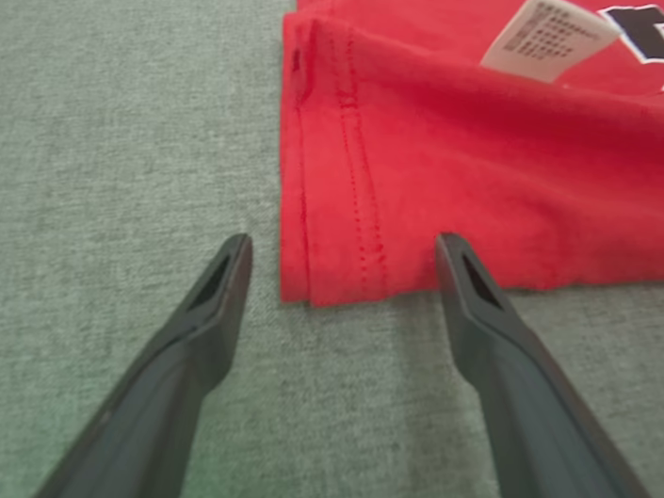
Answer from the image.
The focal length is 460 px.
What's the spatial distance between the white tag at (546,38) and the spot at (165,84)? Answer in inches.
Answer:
About 4.6 inches.
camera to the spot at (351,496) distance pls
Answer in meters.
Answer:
Close to 0.092 meters.
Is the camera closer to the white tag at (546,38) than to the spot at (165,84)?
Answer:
yes
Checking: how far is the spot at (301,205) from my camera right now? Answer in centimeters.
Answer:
Close to 11.9 centimeters.
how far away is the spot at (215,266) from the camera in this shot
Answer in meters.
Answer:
0.093 meters or so.
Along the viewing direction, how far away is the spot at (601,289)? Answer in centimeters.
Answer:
Close to 11.8 centimeters.
